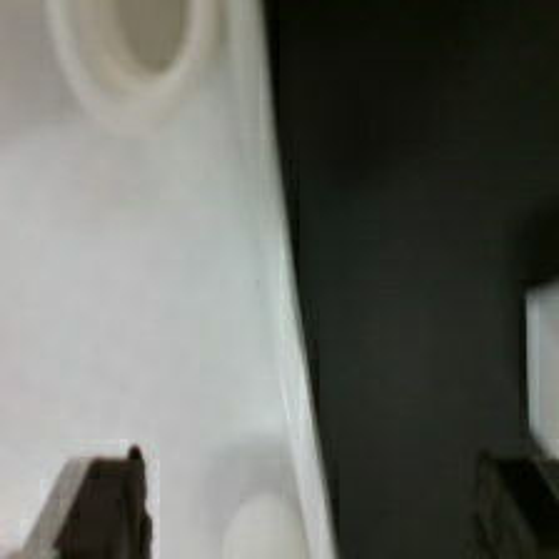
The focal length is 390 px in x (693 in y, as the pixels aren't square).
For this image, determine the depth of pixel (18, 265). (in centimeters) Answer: 11.9
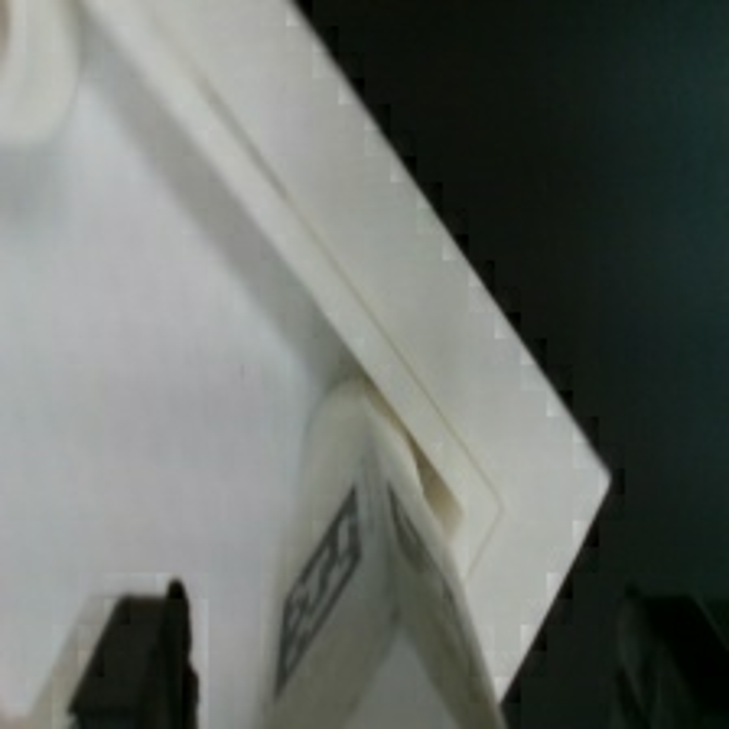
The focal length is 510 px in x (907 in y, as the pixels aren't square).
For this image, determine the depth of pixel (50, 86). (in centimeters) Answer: 13.2
